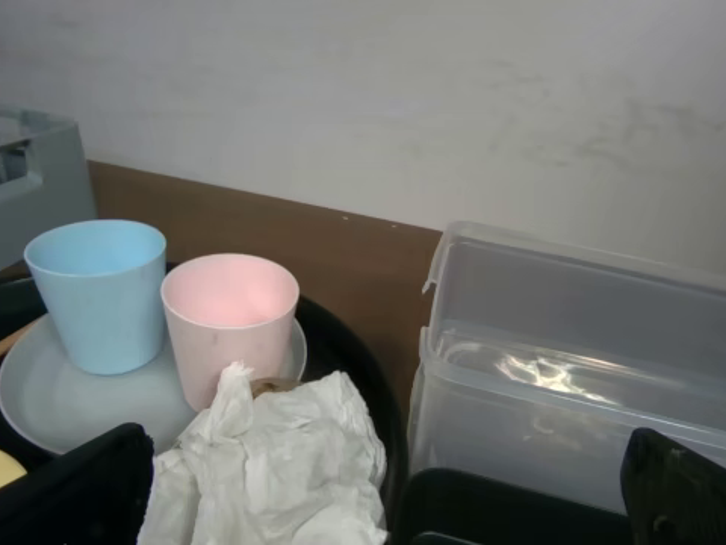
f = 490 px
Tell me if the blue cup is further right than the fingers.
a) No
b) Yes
a
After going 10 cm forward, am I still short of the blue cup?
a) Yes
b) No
a
